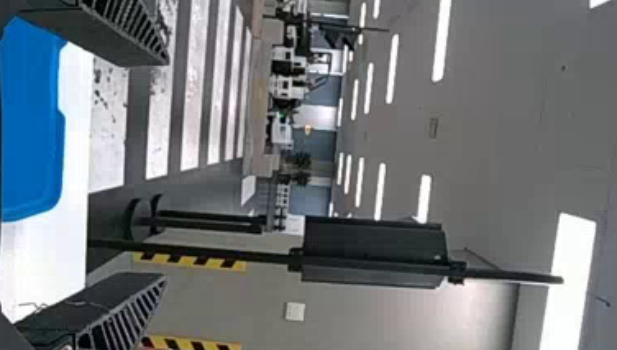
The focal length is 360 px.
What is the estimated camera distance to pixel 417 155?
193.43 inches

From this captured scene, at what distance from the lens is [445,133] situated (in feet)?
13.226

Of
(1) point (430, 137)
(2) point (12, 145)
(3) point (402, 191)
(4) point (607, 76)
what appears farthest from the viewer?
(3) point (402, 191)

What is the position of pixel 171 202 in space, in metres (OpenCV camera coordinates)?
(-1.216, 0.247, 3.119)

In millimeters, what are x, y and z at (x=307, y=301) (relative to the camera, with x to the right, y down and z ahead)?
(-7, 883, 2493)

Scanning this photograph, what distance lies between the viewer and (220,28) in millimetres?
4196

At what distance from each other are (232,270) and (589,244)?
2118 millimetres

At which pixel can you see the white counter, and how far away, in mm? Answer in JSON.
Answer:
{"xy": [76, 97], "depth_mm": 556}

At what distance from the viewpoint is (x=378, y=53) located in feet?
25.891

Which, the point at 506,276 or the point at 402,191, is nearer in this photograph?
the point at 506,276

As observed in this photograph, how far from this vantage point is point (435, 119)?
4.372m

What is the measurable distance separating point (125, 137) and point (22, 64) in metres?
1.979

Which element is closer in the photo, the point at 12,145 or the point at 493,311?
the point at 12,145

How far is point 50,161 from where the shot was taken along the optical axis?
42.0 centimetres

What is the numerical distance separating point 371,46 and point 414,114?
398.3 centimetres

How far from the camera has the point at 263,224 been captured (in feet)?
8.626

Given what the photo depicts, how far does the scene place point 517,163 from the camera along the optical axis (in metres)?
2.637

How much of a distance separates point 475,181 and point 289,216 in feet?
31.903

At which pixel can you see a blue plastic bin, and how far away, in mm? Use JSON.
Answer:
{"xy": [33, 128], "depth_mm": 412}
